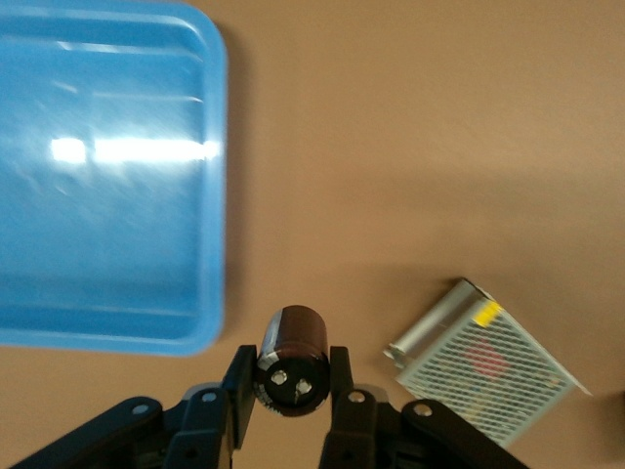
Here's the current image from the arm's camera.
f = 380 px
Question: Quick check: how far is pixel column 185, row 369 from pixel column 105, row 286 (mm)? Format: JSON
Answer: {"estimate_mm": 101}

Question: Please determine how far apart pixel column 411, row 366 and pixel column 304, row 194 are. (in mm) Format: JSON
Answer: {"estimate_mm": 160}

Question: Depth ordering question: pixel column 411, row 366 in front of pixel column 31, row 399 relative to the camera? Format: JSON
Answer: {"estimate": true}

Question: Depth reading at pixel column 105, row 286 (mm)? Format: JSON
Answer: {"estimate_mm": 325}

